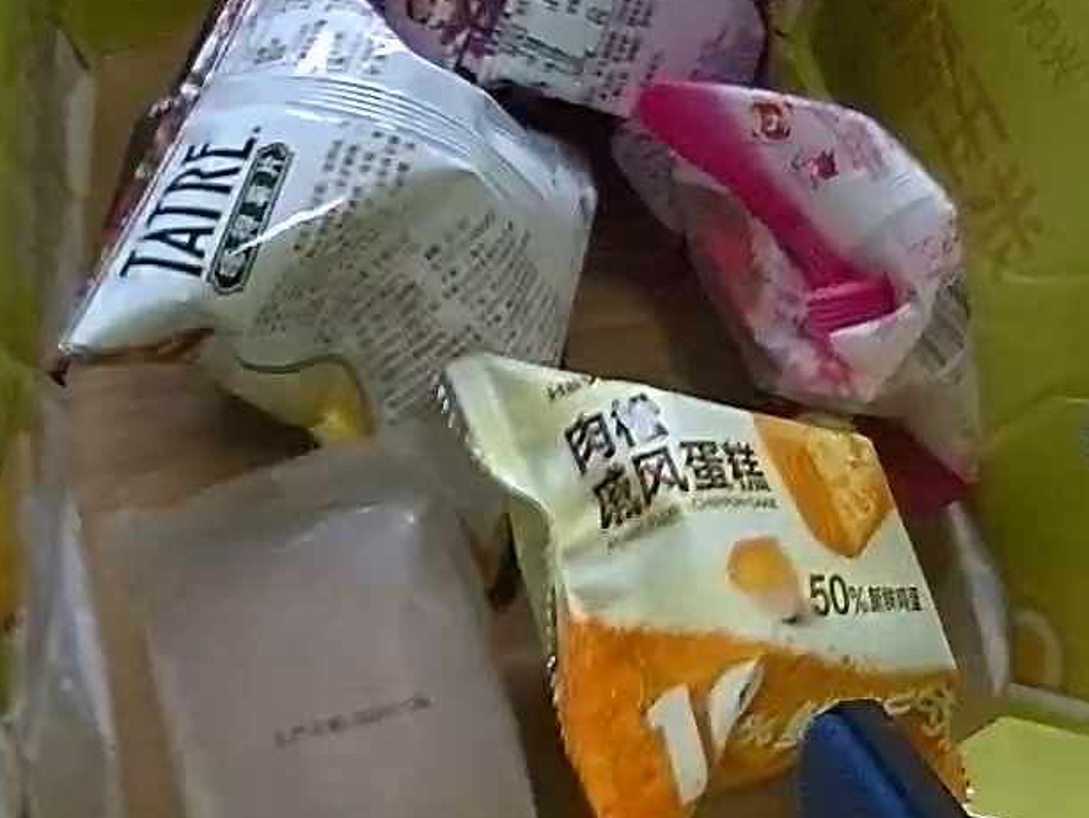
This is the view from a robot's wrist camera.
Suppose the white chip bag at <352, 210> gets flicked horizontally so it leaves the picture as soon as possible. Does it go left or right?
Left
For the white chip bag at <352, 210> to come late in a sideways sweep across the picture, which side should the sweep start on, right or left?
Right
